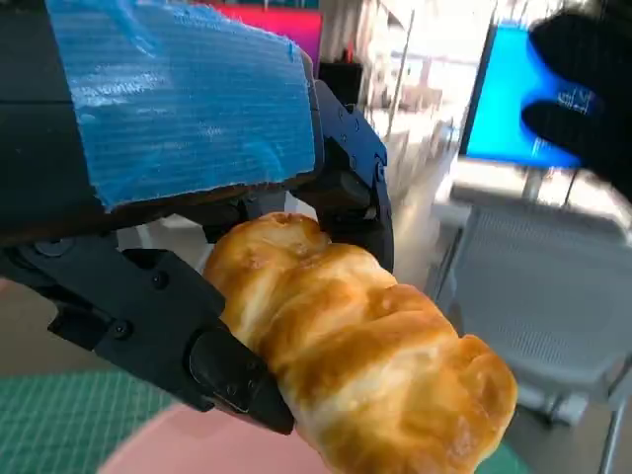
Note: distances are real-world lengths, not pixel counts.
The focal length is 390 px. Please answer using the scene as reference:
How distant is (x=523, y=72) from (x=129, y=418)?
43.16 inches

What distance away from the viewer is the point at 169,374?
0.265 feet

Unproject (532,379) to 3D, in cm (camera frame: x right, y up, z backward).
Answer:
(54.1, -34.8, -95.3)

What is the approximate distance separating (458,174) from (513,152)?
14.7cm

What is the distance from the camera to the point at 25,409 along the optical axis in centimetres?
31.8

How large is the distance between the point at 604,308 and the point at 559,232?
0.196m

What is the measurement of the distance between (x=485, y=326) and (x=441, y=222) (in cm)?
28.0

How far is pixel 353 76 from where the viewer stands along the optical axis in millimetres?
1684

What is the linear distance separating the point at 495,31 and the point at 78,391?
3.651 ft

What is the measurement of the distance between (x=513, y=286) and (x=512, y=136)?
403mm

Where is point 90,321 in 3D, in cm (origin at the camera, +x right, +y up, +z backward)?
(-4.3, -1.6, -7.3)

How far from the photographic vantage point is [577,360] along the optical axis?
0.906 metres

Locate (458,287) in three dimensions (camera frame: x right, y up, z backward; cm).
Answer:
(35.6, -12.0, -95.6)

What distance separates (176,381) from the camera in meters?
0.082

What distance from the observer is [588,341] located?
0.881 m

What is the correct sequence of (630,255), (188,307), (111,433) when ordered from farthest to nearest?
1. (630,255)
2. (111,433)
3. (188,307)

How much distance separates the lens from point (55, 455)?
28.5cm

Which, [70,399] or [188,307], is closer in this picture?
[188,307]

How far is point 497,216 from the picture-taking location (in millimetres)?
880

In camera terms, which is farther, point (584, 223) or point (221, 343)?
point (584, 223)

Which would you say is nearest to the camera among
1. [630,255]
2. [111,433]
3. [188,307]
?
[188,307]

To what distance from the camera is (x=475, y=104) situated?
1018mm
